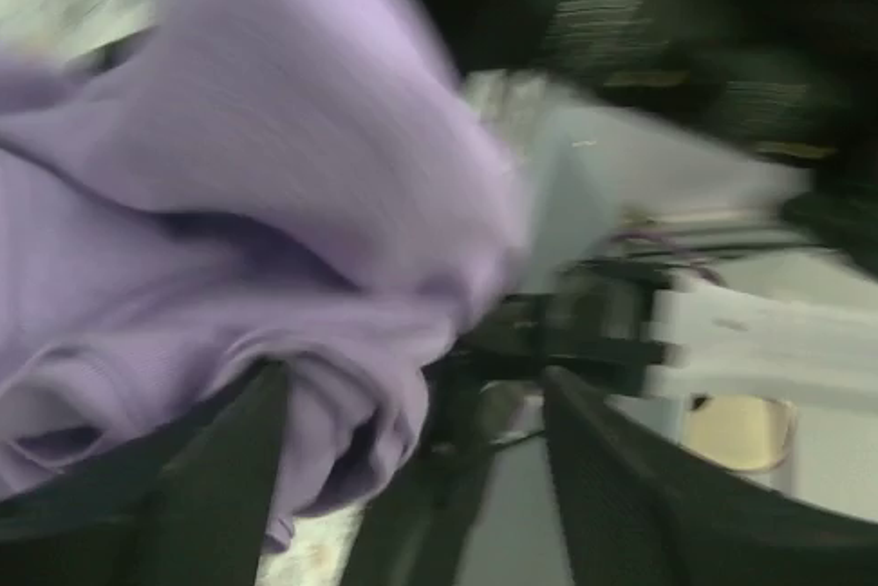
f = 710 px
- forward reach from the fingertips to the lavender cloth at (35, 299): 0.045 meters.
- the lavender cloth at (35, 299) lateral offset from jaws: 0.108 meters to the left.
